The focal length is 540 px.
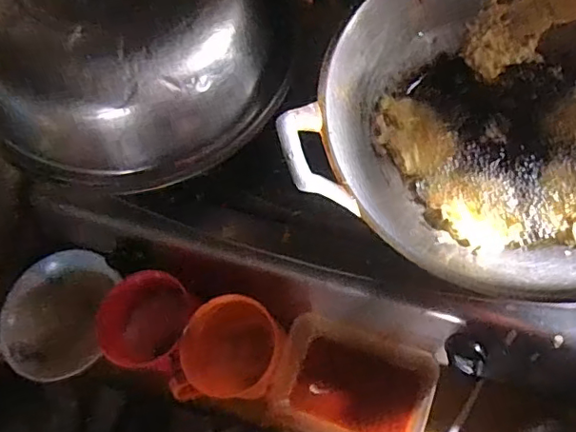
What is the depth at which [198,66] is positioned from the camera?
20.57 inches

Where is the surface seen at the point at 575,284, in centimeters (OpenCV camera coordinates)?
(23.9, 5.7, 42.8)

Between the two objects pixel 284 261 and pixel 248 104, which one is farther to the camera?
pixel 284 261

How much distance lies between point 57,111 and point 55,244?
0.904 feet

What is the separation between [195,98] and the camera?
1.730 feet

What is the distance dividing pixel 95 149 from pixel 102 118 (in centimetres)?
4.0

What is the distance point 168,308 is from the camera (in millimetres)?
715

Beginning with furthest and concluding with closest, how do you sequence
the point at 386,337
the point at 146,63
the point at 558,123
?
the point at 386,337, the point at 558,123, the point at 146,63

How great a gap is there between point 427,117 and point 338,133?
12.5 cm

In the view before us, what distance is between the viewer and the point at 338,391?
2.135 feet

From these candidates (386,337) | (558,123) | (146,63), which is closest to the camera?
(146,63)

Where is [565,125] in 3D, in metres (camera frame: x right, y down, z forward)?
(0.300, -0.099, 0.554)

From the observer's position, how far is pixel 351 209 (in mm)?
477

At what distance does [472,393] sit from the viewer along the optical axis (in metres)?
0.606

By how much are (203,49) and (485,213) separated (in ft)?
1.042

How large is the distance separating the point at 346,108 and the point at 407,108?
8.7 centimetres

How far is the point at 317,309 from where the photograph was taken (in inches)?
25.11

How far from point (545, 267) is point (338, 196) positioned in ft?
0.658

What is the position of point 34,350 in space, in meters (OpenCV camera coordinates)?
(-0.313, 0.168, 0.739)

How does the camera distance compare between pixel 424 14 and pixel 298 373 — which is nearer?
pixel 424 14

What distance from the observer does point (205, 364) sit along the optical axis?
616mm

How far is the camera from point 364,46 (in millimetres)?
567

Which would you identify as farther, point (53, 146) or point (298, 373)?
point (298, 373)
